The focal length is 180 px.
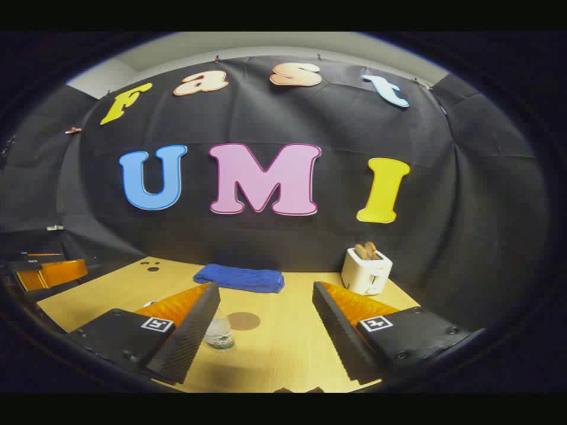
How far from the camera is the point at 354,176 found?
60.3 cm

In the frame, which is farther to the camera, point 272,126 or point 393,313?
point 272,126

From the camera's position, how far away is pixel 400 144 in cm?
55.2

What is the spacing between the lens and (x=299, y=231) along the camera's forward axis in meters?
0.669

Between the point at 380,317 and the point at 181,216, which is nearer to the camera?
the point at 380,317

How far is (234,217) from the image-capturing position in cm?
62.8

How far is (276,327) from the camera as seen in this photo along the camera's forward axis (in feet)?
1.335

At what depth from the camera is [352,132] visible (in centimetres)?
54.5

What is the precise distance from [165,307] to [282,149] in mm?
577

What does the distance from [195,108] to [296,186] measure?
0.509 meters

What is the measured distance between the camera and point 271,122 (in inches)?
20.76

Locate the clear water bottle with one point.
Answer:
(219, 333)

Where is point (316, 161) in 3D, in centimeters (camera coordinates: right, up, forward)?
(11.4, 19.9, 58.1)

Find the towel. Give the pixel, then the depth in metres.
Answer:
(240, 278), 0.667 metres

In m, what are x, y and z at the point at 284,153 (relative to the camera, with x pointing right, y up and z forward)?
(0.009, 0.225, 0.566)

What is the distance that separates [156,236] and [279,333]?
64.5 centimetres

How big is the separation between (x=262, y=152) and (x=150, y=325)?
58.8cm

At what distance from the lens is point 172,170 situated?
1.746 feet

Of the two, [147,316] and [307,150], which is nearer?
[147,316]

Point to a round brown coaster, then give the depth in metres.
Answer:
(243,321), 0.426 metres
